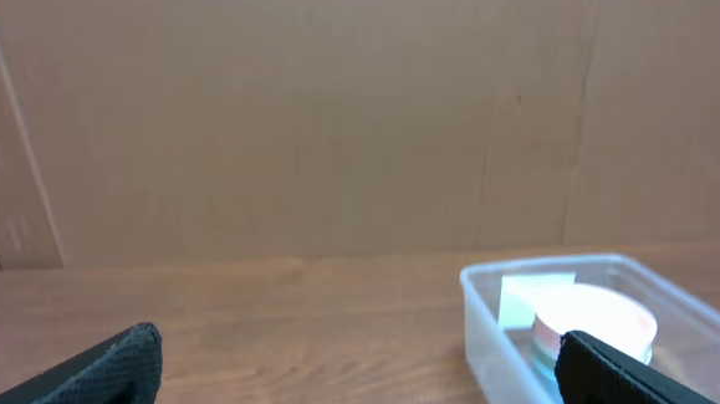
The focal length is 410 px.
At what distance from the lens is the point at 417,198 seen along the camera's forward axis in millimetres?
634

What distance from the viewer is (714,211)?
26.73 inches

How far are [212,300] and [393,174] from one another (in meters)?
0.31

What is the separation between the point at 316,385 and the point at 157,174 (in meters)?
0.39

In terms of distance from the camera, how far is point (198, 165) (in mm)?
593

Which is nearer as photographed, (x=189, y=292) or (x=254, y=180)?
(x=189, y=292)

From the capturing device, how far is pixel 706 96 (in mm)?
608

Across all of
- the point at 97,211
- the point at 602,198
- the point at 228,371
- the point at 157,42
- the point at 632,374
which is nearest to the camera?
the point at 632,374

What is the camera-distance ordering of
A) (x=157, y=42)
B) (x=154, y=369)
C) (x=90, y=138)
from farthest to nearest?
(x=90, y=138)
(x=157, y=42)
(x=154, y=369)

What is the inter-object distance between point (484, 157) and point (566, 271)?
0.25 m

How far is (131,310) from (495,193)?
1.803 feet

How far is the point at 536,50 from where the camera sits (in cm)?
56.8

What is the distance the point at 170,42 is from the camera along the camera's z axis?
533 mm

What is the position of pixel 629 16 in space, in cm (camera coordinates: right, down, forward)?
(38.1, -26.2, 56.1)

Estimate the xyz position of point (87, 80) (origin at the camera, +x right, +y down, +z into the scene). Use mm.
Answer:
(-366, -164, 541)

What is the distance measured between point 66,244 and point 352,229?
0.44 m

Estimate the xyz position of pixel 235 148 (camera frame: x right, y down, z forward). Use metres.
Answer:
(-0.180, -0.078, 0.588)

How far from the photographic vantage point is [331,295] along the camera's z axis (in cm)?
55.0

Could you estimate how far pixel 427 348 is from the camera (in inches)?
17.40

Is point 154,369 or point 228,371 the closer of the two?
point 154,369

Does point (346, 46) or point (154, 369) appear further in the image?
point (346, 46)

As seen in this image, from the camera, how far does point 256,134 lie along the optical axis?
582 mm

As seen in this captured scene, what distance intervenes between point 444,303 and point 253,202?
317 millimetres
